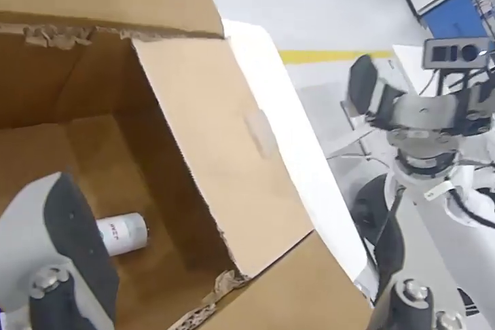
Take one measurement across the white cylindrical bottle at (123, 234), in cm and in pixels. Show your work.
True size ≈ 3.9 cm
Edge pixels: (119, 215), (128, 253)
Size in the image = √((128 - 119)² + (253 - 215)²) = 39 px
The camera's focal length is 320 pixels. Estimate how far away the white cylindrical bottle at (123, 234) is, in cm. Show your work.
Depth = focal length × true size / size in the image = 320 × 3.9 / 39 = 32.0 cm
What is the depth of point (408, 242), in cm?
10.1
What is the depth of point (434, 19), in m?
5.46
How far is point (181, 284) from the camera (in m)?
0.39
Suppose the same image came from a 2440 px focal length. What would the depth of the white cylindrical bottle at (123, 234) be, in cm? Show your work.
Depth = focal length × true size / size in the image = 2440 × 3.9 / 39 = 244.0 cm
